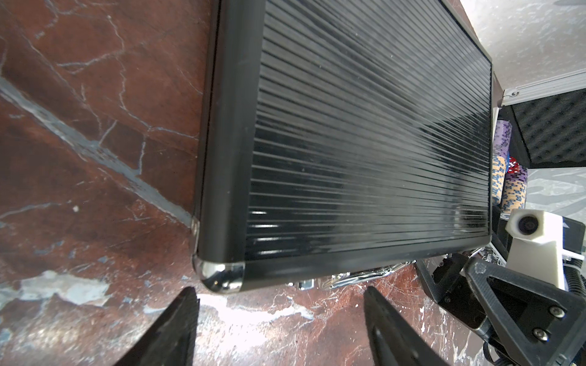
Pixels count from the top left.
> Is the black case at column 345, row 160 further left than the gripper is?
no
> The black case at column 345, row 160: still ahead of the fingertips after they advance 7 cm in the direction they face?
no
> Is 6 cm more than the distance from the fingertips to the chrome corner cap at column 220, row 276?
yes
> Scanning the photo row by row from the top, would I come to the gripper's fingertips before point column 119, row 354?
yes
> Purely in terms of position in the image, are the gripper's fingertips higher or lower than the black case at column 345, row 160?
lower
